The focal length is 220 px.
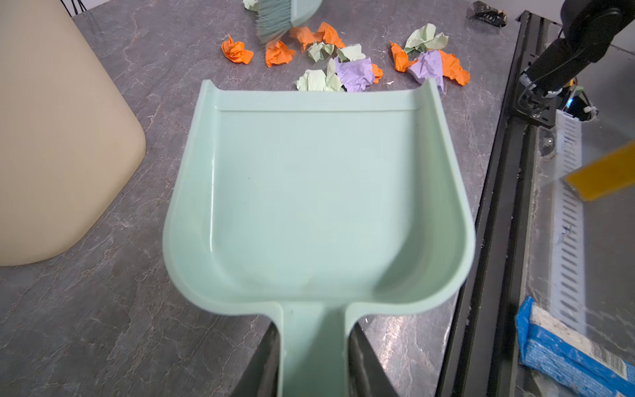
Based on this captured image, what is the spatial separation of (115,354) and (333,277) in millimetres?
214

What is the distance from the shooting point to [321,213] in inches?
5.01

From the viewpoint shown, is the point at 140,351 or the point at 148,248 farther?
the point at 148,248

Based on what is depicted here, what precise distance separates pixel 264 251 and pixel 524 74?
55.2cm

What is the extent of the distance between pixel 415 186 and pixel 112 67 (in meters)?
0.459

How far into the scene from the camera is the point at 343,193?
5.10 inches

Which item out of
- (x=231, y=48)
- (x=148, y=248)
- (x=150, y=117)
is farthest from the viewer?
(x=231, y=48)

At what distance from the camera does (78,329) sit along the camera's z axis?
19.6cm

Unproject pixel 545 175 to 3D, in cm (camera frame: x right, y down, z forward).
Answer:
(33.8, -3.6, 32.5)

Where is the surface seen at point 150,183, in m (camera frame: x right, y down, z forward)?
(-0.195, -0.020, 0.262)

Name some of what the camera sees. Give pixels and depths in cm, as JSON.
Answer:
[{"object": "scraps", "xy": [354, 71], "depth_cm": 37.5}]

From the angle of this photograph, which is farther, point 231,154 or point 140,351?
point 140,351

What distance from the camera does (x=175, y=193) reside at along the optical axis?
0.107 meters

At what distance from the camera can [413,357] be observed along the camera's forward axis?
213 millimetres

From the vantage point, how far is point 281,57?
381mm

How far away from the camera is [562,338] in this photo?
0.697 ft

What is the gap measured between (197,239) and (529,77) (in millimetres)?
570

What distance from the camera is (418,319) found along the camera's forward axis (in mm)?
227
